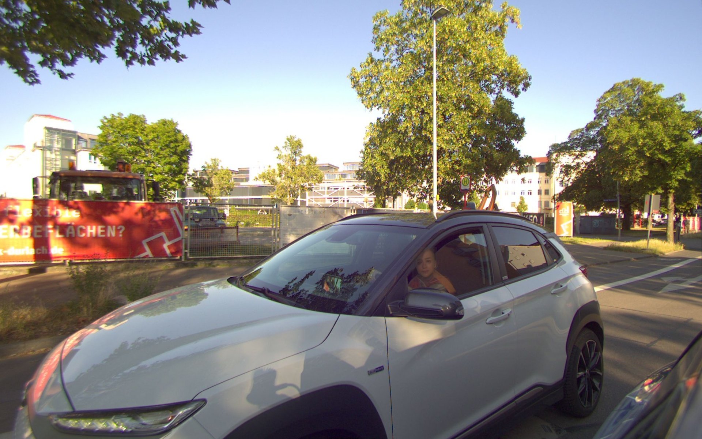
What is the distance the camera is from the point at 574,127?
39661 millimetres

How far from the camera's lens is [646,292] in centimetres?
771

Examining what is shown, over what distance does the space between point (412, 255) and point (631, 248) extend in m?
20.1

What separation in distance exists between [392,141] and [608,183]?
28.4 metres

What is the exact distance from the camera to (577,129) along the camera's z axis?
3904 centimetres

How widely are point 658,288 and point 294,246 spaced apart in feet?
31.1

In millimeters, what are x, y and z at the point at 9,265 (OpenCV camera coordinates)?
(-8579, 1225, 9243)

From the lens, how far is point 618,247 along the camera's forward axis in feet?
62.3

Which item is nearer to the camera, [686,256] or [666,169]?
[686,256]

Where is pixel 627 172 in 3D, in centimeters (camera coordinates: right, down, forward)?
(1702, -252, 2195)

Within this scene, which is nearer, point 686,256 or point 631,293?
point 631,293

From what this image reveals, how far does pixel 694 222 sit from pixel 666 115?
1031 inches

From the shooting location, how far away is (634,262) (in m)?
13.7

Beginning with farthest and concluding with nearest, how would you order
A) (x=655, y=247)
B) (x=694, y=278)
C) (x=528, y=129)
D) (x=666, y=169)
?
(x=666, y=169)
(x=655, y=247)
(x=528, y=129)
(x=694, y=278)

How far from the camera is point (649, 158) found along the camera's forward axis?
2262cm

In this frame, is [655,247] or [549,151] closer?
[655,247]

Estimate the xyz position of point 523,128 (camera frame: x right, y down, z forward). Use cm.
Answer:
(756, -356, 1548)

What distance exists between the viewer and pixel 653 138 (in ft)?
63.5

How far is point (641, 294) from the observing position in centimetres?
759

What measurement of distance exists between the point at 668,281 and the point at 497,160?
1046cm

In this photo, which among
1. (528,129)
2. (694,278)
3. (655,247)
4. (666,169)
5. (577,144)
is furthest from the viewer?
(577,144)

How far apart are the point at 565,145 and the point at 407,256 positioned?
4265 centimetres

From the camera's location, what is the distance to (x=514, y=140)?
59.1ft
